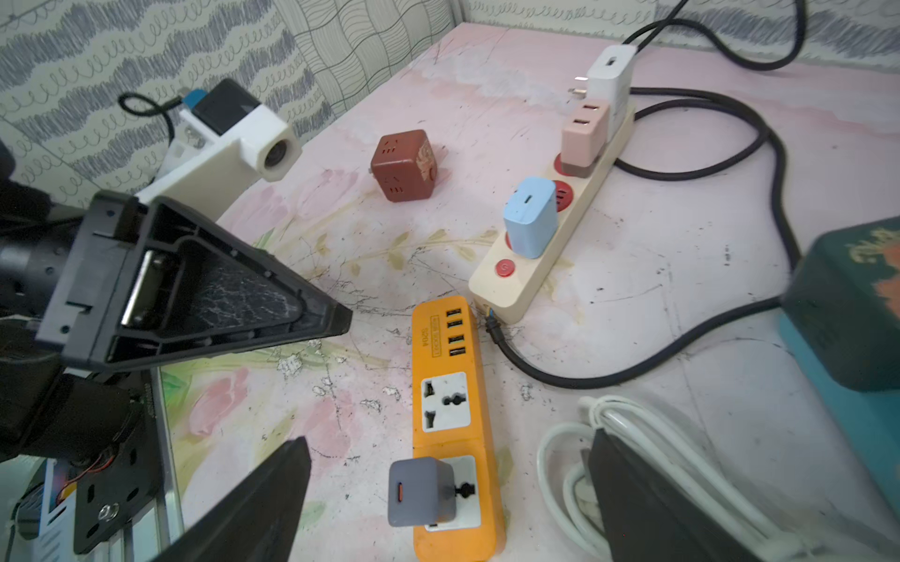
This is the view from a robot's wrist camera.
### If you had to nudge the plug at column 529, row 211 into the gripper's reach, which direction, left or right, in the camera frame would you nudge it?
left

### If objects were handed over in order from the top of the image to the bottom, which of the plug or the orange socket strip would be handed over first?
the plug

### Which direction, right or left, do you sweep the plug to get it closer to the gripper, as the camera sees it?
left

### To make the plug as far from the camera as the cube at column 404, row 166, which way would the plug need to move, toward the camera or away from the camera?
away from the camera

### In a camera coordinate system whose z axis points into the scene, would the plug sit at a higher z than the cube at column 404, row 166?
no

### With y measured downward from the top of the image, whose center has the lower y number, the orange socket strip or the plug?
the plug

